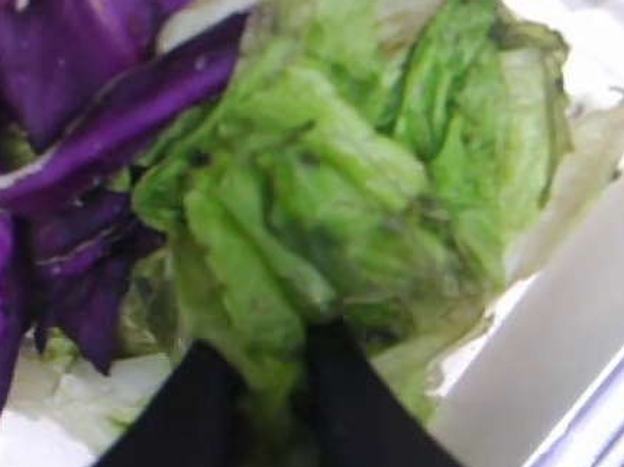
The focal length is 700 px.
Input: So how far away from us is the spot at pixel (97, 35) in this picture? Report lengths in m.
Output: It's about 0.11 meters away.
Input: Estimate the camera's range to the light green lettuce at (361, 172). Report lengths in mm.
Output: Somewhere near 102 millimeters.
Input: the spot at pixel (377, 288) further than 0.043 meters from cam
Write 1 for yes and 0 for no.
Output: 1
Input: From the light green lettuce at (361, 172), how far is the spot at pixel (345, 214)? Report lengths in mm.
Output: Just about 7 millimeters.
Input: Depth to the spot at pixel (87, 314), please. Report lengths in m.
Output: Estimated at 0.14 meters.
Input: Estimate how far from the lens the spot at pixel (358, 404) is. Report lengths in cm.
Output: Close to 9 centimeters.
